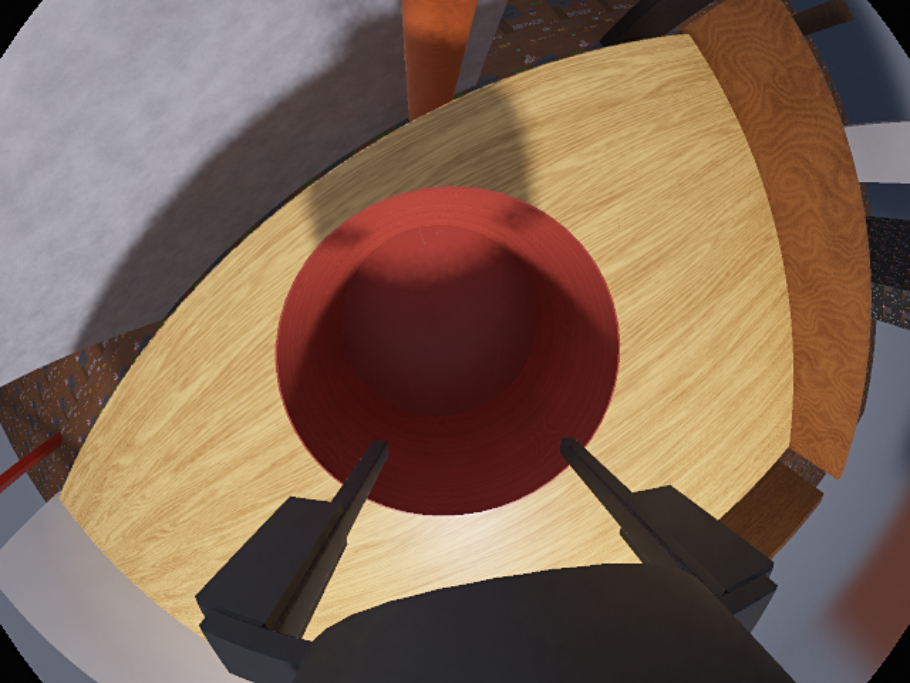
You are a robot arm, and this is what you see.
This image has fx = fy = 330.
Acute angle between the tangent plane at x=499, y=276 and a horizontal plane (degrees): 0°
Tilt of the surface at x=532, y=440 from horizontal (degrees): 89°
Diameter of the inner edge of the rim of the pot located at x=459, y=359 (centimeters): 19.0 centimeters
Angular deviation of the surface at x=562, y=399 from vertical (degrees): 1°
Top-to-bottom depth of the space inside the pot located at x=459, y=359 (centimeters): 13.4 centimeters
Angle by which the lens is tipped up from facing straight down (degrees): 16°
